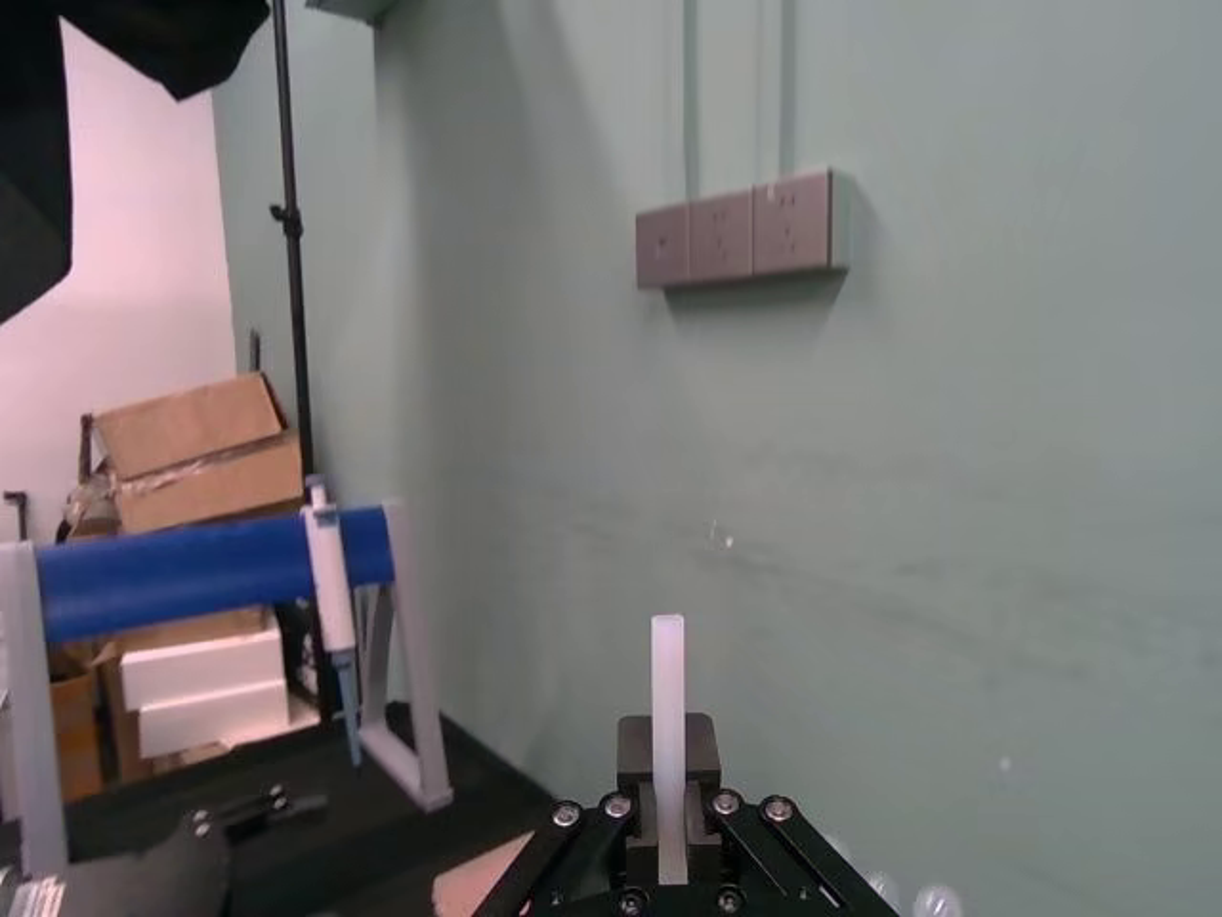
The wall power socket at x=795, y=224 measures 3.3 inches across.
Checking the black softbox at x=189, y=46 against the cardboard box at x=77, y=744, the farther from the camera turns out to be the cardboard box.
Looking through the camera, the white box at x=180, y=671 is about 61.9 inches away.
